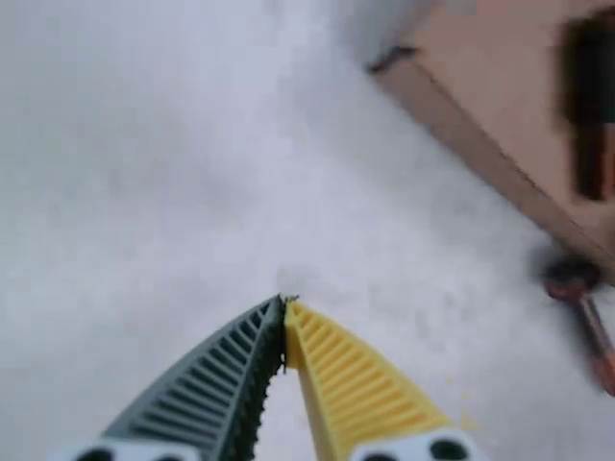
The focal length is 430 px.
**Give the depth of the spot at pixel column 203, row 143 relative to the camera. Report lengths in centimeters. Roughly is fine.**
17 centimeters.

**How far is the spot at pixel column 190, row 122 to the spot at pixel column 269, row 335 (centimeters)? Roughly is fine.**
9 centimeters.

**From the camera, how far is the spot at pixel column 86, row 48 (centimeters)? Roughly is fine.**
16 centimeters.

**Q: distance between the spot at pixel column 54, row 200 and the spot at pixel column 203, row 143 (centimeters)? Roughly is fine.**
6 centimeters.

